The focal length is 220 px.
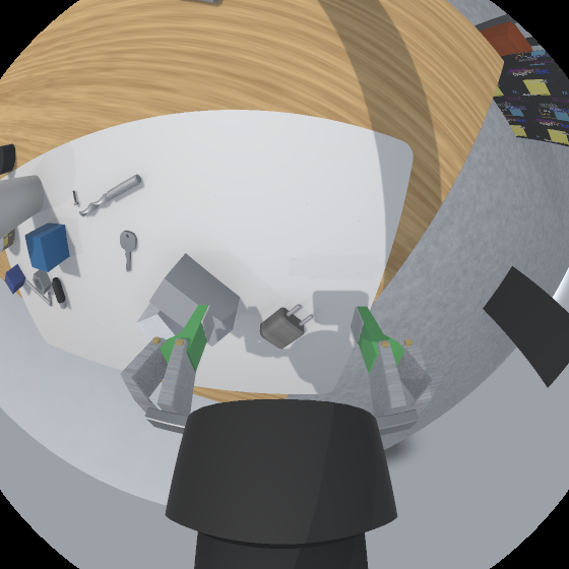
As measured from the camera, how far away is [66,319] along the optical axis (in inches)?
9.09

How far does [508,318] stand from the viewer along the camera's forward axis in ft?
3.726

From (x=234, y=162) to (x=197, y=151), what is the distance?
0.107 feet

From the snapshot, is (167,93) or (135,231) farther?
(135,231)

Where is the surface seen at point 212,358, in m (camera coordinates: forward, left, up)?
(0.266, 0.094, -0.097)

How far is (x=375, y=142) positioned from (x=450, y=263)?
4.855 feet

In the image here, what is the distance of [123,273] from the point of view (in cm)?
19.7

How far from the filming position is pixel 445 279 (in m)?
1.249

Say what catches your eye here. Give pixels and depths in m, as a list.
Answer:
- plug (59, 293): 0.191 m
- nut (44, 280): 0.180 m
- cube (48, 246): 0.137 m
- charger (283, 327): 0.212 m
- key (128, 246): 0.178 m
- block (193, 292): 0.167 m

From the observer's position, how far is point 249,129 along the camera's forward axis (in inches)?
5.46

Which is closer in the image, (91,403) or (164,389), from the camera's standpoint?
(164,389)

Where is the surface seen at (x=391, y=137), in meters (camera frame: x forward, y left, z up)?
(0.141, -0.091, 0.125)

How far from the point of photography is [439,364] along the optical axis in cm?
179.6

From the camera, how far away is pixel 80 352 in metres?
0.272

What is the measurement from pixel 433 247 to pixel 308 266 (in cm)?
130.1

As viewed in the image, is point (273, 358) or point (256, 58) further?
point (273, 358)

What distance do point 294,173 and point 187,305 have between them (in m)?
0.136

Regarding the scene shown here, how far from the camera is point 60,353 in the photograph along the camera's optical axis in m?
0.364
